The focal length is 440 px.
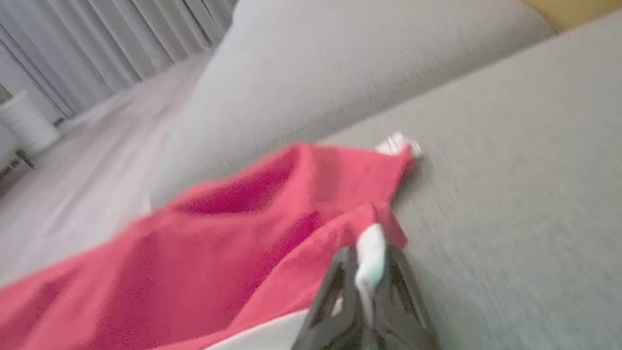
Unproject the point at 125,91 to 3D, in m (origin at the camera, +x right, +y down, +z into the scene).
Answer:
(-1.434, -0.635, 3.692)

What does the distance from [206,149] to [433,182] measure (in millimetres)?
392

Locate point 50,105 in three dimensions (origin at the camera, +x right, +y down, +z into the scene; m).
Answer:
(-2.036, -0.528, 3.749)

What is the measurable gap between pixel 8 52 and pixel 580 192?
13.946ft

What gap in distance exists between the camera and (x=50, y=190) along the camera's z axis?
227.7cm

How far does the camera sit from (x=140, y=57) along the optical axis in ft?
11.94

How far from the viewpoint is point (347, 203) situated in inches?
8.15

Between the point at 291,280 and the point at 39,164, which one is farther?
the point at 39,164

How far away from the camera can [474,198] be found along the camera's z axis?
20.7 centimetres

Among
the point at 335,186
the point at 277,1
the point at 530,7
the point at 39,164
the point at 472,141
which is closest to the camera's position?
the point at 335,186

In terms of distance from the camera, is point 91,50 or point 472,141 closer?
point 472,141

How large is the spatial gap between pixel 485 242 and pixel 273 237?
0.09m

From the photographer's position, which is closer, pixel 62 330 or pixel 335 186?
pixel 62 330

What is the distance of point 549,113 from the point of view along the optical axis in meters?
0.24

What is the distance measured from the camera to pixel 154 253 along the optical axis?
18.4 cm

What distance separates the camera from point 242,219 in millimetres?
187

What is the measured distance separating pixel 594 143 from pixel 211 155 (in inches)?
17.50

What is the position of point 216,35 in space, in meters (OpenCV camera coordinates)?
(-0.704, -1.053, 3.574)

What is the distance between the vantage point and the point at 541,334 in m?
0.14

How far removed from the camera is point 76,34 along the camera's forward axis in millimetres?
3561

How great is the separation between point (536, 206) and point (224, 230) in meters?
0.14

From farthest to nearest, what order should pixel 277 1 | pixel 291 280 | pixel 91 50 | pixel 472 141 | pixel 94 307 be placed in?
pixel 91 50
pixel 277 1
pixel 472 141
pixel 94 307
pixel 291 280

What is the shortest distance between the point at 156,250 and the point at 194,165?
0.39 meters
